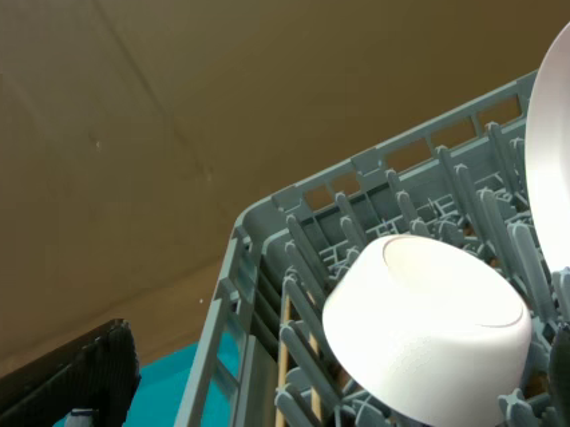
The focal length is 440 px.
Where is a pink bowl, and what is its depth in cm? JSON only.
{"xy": [426, 327], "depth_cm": 20.2}
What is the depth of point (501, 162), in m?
0.419
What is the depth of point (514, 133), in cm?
42.5
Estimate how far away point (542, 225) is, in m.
0.277
